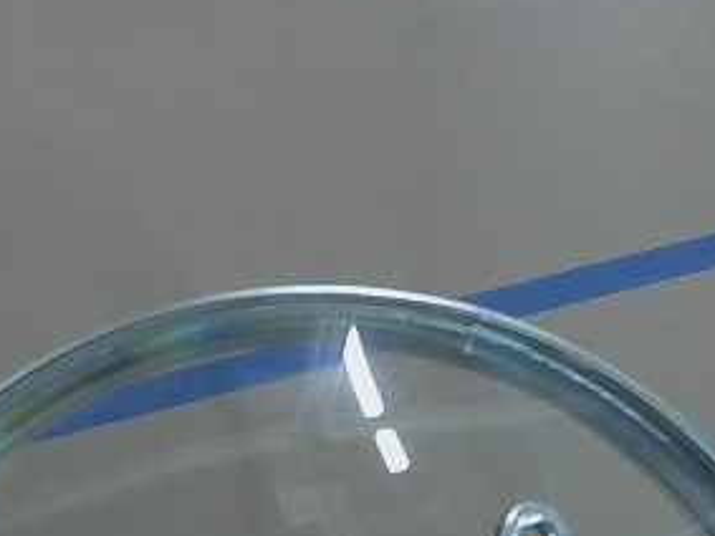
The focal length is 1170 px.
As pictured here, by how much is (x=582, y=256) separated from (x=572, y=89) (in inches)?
2.02

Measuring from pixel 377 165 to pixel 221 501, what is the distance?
0.11 m

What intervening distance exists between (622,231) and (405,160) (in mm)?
68

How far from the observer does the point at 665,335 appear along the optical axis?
0.35 metres

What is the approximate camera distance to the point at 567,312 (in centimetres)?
34.9

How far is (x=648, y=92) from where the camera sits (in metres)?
0.36

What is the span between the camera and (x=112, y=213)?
343 millimetres

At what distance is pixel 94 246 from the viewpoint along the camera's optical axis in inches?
13.39

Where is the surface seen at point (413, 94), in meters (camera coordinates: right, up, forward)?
(0.017, 0.052, 0.358)

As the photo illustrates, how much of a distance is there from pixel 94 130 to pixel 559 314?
14.8 centimetres

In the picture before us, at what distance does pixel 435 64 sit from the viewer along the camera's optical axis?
360mm

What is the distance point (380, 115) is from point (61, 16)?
10.0 centimetres

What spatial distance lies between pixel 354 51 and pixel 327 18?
13 millimetres

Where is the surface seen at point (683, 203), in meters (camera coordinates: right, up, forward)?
(0.097, 0.019, 0.359)

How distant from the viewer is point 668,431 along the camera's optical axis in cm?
21.5

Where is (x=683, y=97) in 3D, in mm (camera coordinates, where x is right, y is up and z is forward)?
(99, 51, 365)

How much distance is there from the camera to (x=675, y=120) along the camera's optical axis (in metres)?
0.36

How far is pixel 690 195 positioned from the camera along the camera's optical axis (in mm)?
359
